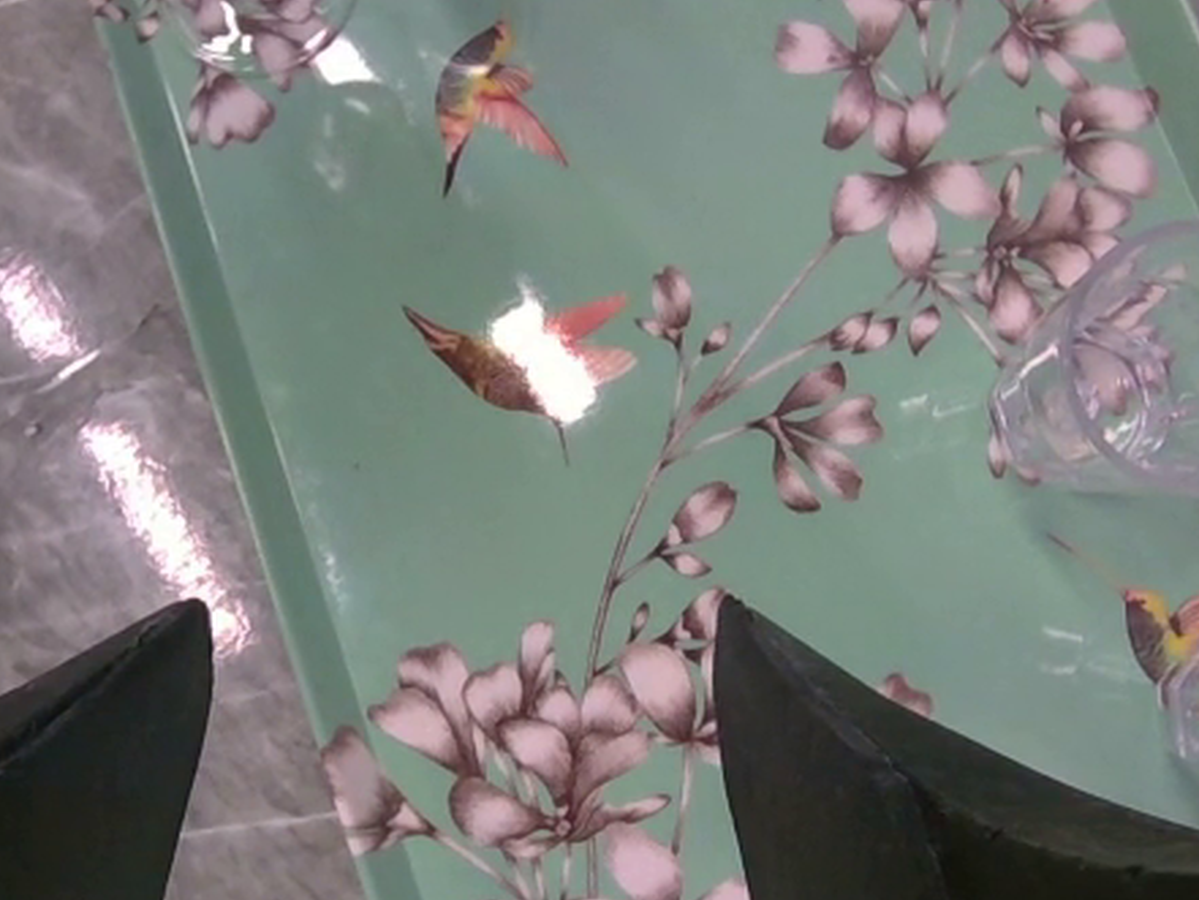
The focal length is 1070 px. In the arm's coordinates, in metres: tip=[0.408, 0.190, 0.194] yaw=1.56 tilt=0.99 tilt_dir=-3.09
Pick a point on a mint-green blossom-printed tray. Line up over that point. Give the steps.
Mint-green blossom-printed tray: at (542, 406)
Spot straight below the gripper: (542, 622)
Offset right in the image ~ 0.000 m
Offset up in the image ~ 0.066 m
Image right, in the arm's axes = (cos(yaw), sin(yaw)) = (cos(1.56), sin(1.56)) = (0.011, 1.000)
Image up, in the arm's axes = (-sin(yaw), cos(yaw)) = (-1.000, 0.011)
Move = offset right * image right + offset up * image up = 0.000 * (0.011, 1.000) + 0.066 * (-1.000, 0.011) = (-0.066, 0.001) m
Target = tip + move = (0.408, 0.190) + (-0.066, 0.001) = (0.342, 0.191) m
Length of the move = sqrt((-0.066)**2 + 0.001**2) = 0.066 m
Lined up already (within 0.02 m)? 0.066 >= 0.02, so no
